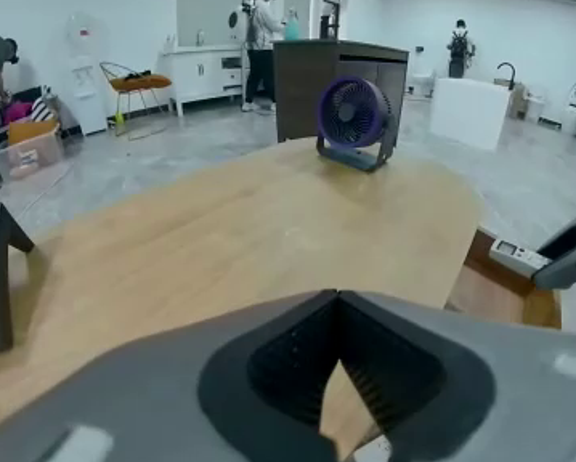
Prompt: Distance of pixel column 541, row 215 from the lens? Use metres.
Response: 0.913

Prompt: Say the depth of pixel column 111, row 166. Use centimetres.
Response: 159.9

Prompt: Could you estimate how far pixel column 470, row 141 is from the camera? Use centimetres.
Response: 172.5

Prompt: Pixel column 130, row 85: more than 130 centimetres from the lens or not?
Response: yes

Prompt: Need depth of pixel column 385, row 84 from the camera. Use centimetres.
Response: 114.1

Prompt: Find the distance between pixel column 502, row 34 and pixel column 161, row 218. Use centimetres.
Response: 561.4

